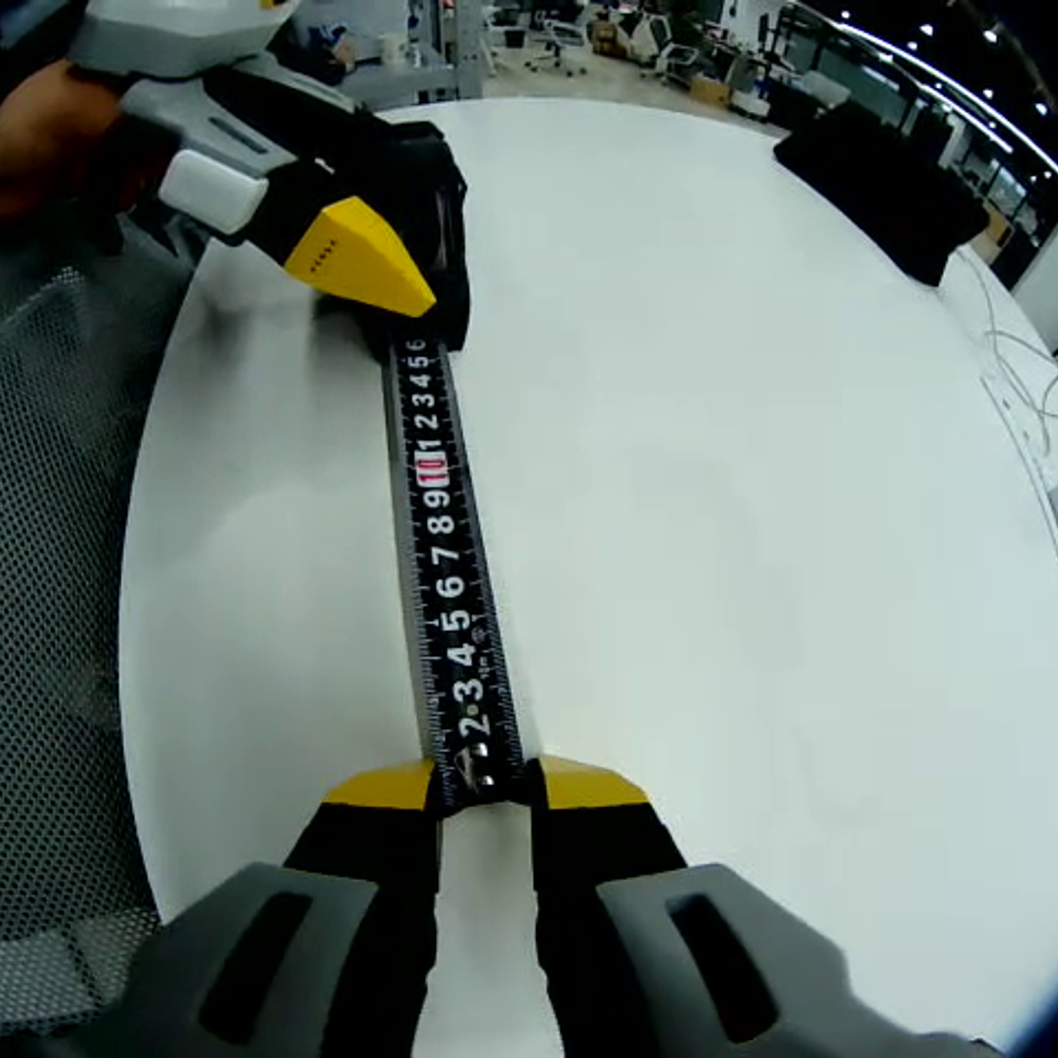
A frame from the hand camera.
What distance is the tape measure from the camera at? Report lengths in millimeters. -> 127 mm
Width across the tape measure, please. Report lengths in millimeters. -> 24 mm
